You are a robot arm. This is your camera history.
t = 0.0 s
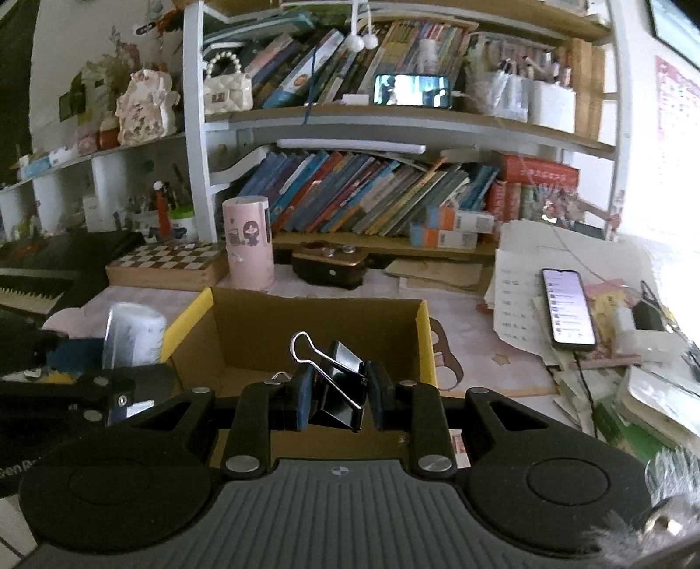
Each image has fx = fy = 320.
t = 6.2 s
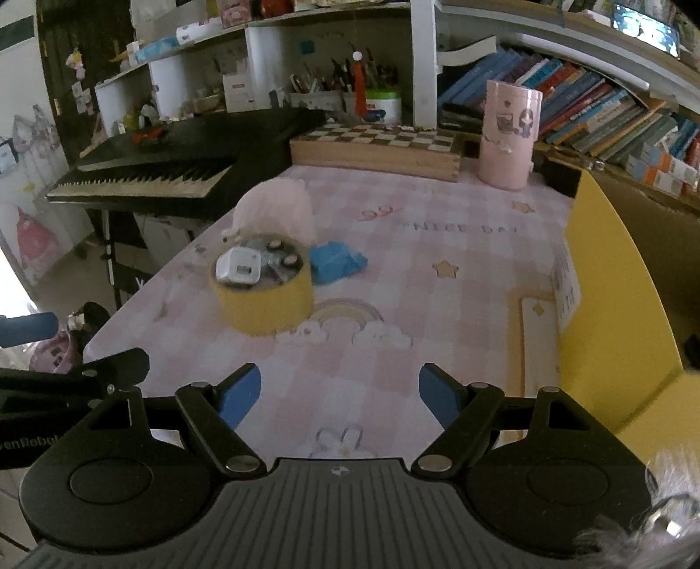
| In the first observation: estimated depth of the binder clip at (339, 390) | 126 mm |
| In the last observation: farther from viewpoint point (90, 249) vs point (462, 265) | point (90, 249) |
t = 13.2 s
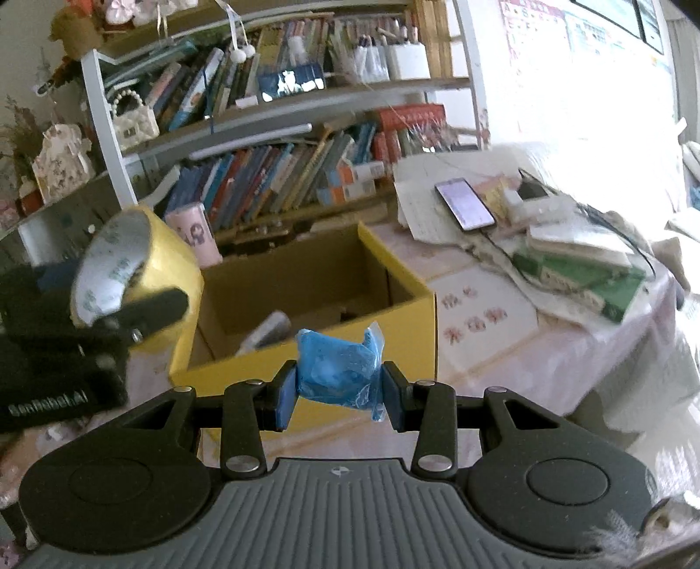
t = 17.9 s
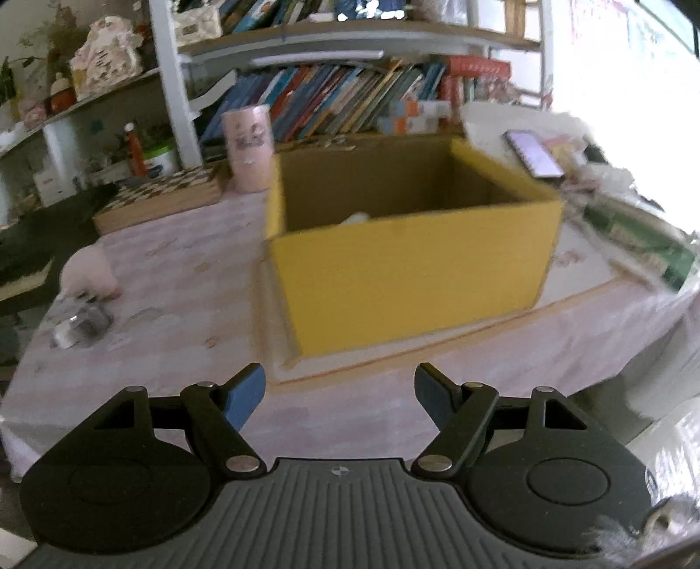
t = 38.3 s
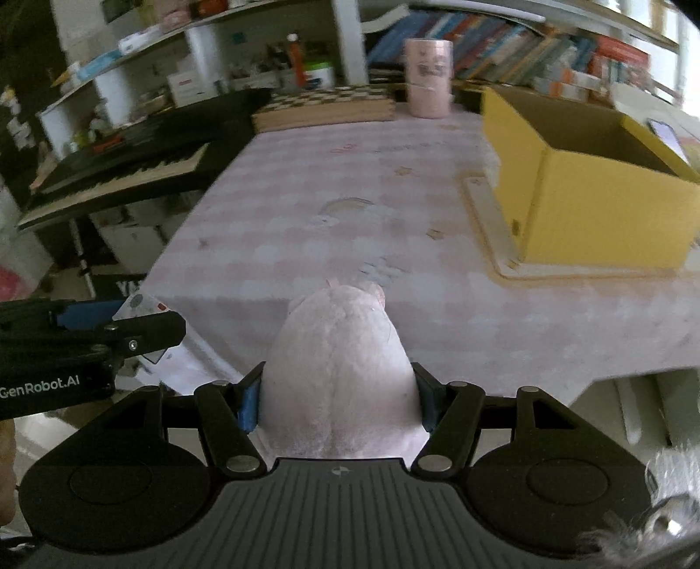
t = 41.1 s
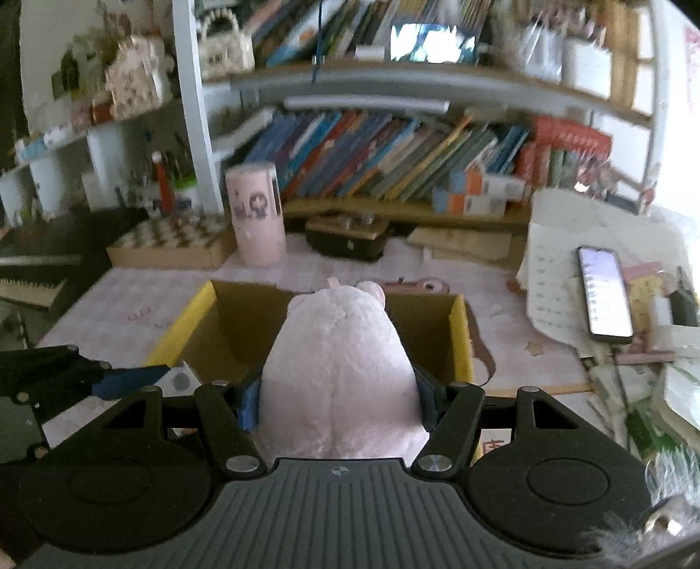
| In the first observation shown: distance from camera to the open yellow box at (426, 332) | 270 mm |
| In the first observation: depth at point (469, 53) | 503 mm |
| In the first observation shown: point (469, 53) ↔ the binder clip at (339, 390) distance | 704 mm |
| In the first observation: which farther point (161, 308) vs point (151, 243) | point (151, 243) |
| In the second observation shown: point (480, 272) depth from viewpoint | 294 mm |
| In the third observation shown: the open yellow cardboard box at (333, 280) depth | 474 mm |
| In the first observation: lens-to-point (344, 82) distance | 594 mm |
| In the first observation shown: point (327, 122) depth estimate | 668 mm |
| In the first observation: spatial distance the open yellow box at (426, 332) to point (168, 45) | 1004 mm |
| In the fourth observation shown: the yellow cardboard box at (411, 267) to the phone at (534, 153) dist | 507 mm |
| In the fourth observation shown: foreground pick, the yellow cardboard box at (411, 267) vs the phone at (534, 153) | the yellow cardboard box |
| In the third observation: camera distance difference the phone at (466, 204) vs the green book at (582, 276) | 225 mm |
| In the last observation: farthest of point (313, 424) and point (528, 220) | point (528, 220) |
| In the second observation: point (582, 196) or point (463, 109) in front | point (582, 196) |
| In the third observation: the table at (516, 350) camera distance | 341 mm |
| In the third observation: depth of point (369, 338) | 144 mm |
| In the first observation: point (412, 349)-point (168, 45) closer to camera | point (412, 349) |
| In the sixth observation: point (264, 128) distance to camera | 587 mm |
